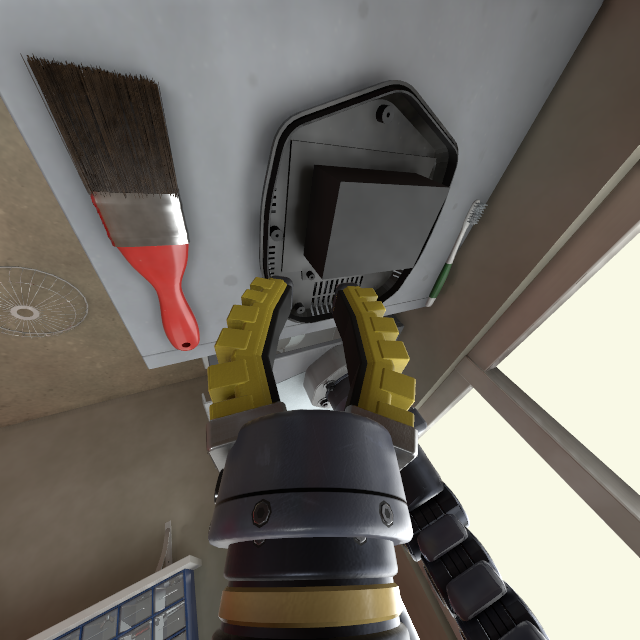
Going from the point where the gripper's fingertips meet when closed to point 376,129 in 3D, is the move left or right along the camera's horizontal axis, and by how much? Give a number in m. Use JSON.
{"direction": "right", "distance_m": 0.051}

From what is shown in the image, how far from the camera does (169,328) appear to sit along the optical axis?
0.785 ft

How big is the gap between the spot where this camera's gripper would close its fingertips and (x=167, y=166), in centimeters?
13.9

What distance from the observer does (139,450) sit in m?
1.29

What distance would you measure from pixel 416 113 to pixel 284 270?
17.8 centimetres

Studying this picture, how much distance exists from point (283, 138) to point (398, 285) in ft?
0.76

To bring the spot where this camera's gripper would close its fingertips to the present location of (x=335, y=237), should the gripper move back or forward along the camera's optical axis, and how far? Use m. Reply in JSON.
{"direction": "forward", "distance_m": 0.077}

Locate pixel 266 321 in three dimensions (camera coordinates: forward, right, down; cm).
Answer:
(10.0, -2.2, 0.1)

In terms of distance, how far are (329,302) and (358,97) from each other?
0.21 metres

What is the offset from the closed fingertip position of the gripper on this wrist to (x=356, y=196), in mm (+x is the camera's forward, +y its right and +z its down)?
(60, 31, -90)

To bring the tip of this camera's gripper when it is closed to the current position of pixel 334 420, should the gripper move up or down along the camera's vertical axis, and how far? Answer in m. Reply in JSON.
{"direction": "down", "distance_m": 0.027}

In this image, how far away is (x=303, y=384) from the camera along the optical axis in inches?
19.64

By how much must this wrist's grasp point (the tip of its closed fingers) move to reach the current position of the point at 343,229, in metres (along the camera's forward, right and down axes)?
(0.075, 0.023, -0.071)

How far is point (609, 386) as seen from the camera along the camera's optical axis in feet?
1.00

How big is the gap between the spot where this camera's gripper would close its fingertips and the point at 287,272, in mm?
154

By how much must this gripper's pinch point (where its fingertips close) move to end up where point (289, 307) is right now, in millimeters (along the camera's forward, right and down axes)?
(5, -13, -3)

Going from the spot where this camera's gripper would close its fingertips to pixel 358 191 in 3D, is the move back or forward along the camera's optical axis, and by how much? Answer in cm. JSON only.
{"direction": "forward", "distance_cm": 5.8}

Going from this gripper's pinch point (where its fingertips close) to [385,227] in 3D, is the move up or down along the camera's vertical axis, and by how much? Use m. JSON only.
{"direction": "up", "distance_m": 0.079}

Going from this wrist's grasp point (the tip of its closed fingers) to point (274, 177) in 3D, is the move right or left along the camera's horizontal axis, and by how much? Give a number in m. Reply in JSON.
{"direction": "left", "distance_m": 0.030}

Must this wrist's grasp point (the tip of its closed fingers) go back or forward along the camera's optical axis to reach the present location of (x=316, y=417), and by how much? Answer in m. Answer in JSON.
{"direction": "back", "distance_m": 0.064}
